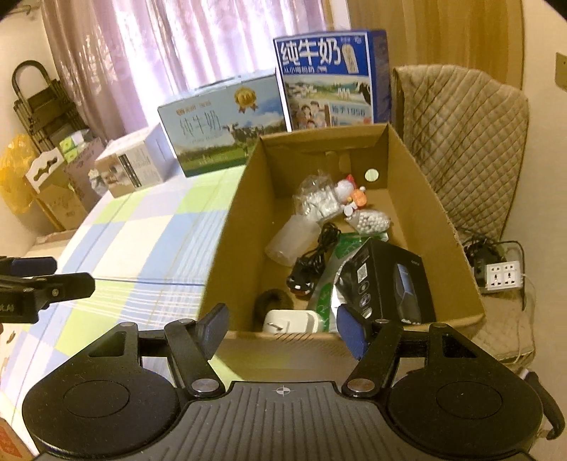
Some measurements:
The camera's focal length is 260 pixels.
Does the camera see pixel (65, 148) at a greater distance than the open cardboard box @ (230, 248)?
yep

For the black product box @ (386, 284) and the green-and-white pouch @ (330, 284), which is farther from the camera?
the green-and-white pouch

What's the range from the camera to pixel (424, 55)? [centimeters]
44.2 centimeters

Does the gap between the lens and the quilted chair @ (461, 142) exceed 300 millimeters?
yep

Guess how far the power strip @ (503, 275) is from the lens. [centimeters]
52.4 centimeters

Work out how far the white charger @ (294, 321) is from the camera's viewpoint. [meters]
0.259 meters

